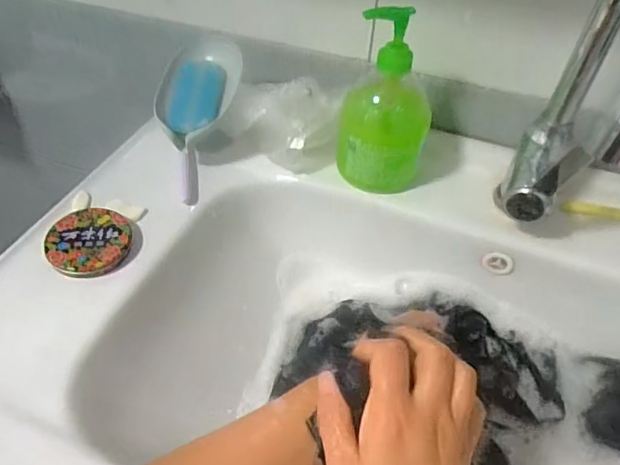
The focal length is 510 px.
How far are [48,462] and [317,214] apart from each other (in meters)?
0.32

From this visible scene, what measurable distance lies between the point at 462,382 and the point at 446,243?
22.3 cm

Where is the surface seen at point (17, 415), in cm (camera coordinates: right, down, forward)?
(-20.6, 13.0, 35.3)

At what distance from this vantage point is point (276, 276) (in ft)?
1.78

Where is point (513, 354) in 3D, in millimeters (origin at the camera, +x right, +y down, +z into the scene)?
(186, 112, 483)

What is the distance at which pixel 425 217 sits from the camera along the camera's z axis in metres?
0.53

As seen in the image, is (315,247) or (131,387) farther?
(315,247)

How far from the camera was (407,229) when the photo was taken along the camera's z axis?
0.53m

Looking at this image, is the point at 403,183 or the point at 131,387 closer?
the point at 131,387

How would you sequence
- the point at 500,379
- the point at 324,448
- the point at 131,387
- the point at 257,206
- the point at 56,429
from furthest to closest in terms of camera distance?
1. the point at 257,206
2. the point at 500,379
3. the point at 131,387
4. the point at 56,429
5. the point at 324,448

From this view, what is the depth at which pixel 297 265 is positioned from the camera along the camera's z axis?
550 millimetres

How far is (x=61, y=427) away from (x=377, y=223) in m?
0.34

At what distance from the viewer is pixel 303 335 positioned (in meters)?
0.50

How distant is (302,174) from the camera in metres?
0.53

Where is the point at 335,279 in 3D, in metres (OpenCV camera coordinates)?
(0.027, 0.050, 0.551)

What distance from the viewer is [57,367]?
0.38 metres

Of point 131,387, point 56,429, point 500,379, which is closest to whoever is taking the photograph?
point 56,429

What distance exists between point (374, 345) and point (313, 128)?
267 millimetres

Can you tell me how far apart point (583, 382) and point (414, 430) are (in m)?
0.28

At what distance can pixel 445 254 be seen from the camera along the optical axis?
0.52 metres

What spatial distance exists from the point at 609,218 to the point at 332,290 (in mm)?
269

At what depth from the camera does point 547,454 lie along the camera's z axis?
457 millimetres

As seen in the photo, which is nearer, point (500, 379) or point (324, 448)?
point (324, 448)
